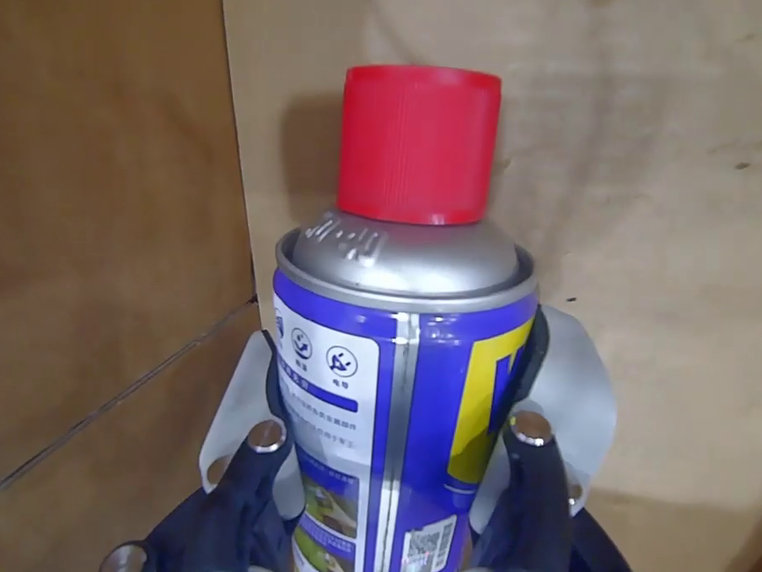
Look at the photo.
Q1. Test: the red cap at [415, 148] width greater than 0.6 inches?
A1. yes

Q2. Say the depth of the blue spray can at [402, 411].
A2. 3.4 inches

